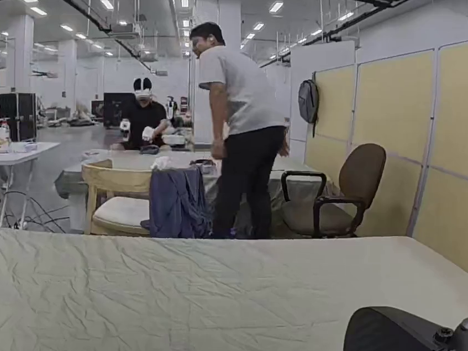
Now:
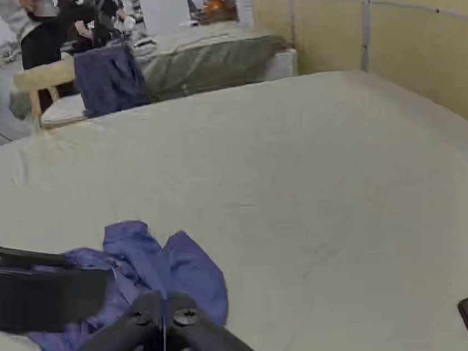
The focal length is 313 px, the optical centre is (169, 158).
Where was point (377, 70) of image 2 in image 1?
[427, 239]
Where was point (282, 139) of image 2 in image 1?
[351, 310]
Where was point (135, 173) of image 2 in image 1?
[212, 321]
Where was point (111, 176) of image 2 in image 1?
[186, 317]
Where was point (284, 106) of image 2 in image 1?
[348, 272]
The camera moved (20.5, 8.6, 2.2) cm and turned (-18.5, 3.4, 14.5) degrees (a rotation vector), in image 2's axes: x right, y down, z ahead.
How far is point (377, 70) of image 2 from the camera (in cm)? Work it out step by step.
In image 1: (427, 239)
Lens distortion: too large to triangulate
Estimated depth ≈ 138.5 cm
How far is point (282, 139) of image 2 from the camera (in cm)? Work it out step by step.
In image 1: (351, 310)
Lens distortion: too large to triangulate
Estimated depth ≈ 74.3 cm
